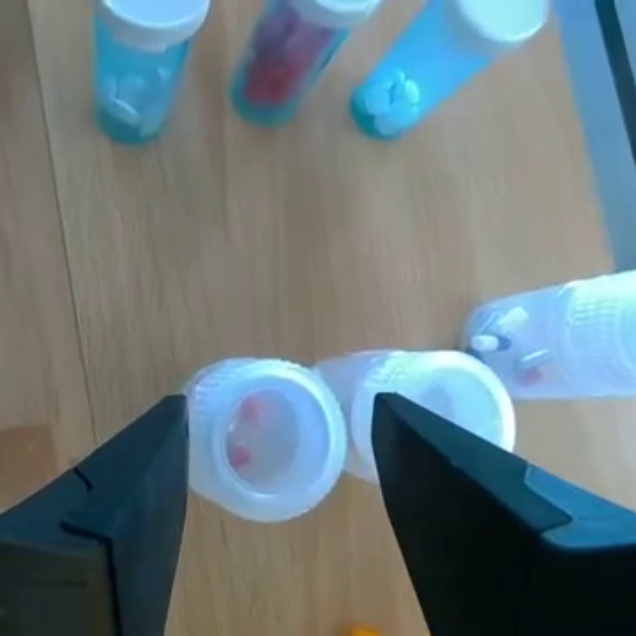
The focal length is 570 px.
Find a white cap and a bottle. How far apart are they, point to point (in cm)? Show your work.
White cap: pixel (147, 32), depth ≈ 11.9 cm
Bottle: pixel (461, 32), depth ≈ 13.9 cm
Difference in the image plane ≈ 7.5 cm
Depth difference = 13.9 - 11.9 = 2.0 cm
Straight-line distance = sqrt(difference in the image plane^2 + depth difference^2) = sqrt(7.5^2 + 2.0^2) = 7.8 cm
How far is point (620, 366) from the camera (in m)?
0.142
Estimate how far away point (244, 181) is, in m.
0.179
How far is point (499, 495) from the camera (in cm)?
6.7
